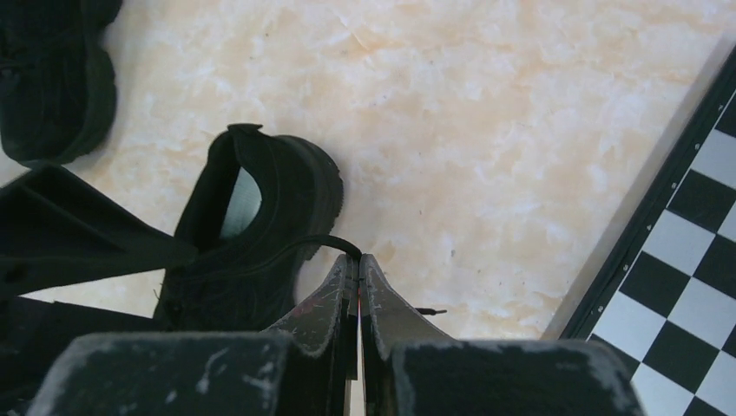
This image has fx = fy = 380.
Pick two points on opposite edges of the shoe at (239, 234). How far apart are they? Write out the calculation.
Real span ≈ 9.9 cm
Endpoints: (183, 212), (303, 261)
Span in the image = √((303 − 183)² + (261 − 212)²) = 130 px
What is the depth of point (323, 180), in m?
0.306
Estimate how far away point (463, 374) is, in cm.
3.1
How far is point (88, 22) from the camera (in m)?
0.401
